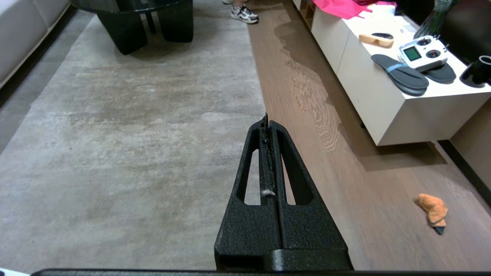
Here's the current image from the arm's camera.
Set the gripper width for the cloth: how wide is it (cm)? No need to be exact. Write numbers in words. Eight centimetres.
